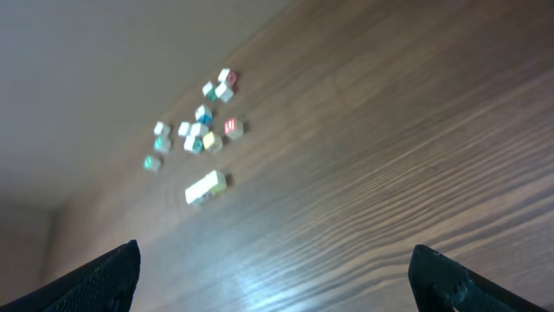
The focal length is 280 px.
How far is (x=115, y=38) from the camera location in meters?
0.654

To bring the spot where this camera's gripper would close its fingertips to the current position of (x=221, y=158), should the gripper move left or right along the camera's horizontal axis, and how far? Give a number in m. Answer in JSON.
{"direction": "left", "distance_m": 0.119}

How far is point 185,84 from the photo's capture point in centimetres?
80.7

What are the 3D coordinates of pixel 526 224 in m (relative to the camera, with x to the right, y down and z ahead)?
(0.283, 0.078, 0.311)

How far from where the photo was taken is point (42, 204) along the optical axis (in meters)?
1.015

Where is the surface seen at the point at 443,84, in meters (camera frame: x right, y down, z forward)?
(0.256, -0.107, 0.420)

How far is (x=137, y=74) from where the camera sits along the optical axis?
73.9 centimetres

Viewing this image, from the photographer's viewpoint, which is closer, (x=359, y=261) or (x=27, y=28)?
(x=359, y=261)

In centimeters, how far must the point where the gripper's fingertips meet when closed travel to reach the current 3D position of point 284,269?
38.5

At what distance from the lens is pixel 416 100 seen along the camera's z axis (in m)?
0.435

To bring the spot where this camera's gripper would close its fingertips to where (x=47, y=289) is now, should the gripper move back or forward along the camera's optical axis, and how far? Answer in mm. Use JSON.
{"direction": "back", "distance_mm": 33}

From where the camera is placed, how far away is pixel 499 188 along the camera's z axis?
0.336 meters

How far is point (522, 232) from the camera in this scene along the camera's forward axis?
31.1cm

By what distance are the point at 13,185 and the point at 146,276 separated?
0.662 m

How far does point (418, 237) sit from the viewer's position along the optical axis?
364mm

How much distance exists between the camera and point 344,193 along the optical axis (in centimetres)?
44.3

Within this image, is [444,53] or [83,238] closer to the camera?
[444,53]

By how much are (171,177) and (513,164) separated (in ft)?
2.195

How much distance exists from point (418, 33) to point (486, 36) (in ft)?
0.324

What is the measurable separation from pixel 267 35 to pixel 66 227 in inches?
35.71

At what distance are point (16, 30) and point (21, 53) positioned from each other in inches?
2.09

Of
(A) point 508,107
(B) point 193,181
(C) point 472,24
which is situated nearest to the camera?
(A) point 508,107

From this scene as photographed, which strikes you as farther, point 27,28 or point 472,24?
point 27,28

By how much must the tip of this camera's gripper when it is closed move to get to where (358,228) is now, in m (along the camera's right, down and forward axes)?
(0.124, 0.072, 0.316)

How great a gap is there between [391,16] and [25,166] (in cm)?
109.6

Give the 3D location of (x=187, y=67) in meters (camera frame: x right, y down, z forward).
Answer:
(-0.237, -0.241, 0.766)

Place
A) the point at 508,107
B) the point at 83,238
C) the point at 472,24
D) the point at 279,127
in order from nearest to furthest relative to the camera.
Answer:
the point at 508,107, the point at 472,24, the point at 279,127, the point at 83,238
